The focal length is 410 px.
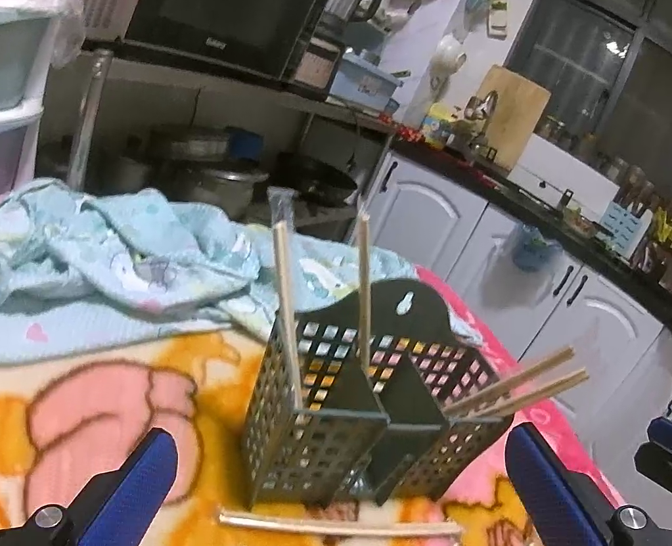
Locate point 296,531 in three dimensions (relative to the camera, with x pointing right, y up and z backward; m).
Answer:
(-0.027, -0.174, -0.234)

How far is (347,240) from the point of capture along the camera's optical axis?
1626mm

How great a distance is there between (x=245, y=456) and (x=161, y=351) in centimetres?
13.2

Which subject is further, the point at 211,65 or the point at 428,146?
the point at 428,146

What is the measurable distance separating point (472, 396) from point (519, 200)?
51.64 inches

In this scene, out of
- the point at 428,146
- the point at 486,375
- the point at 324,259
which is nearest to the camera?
the point at 486,375

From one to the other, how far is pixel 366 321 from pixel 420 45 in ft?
5.744

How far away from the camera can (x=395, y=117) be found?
1688 millimetres

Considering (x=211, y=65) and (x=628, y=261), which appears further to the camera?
(x=628, y=261)

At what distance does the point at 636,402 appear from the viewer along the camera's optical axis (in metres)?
1.064

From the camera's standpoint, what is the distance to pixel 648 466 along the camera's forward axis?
0.144 meters

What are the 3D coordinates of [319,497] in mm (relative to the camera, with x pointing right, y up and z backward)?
(-12, -163, -263)

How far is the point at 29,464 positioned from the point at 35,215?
1.134 feet

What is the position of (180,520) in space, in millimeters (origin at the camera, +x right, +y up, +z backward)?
(-102, -157, -212)

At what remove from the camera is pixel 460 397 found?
0.316 meters

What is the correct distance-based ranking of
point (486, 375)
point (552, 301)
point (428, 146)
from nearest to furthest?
point (486, 375) < point (552, 301) < point (428, 146)

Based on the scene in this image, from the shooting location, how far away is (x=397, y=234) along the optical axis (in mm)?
1573

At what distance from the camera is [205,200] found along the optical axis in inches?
35.21

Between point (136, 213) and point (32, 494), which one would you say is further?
point (136, 213)

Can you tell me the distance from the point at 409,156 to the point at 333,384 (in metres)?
1.326

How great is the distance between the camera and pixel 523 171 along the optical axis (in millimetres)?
1780

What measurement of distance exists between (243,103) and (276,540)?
1322 millimetres

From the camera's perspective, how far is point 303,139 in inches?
64.66
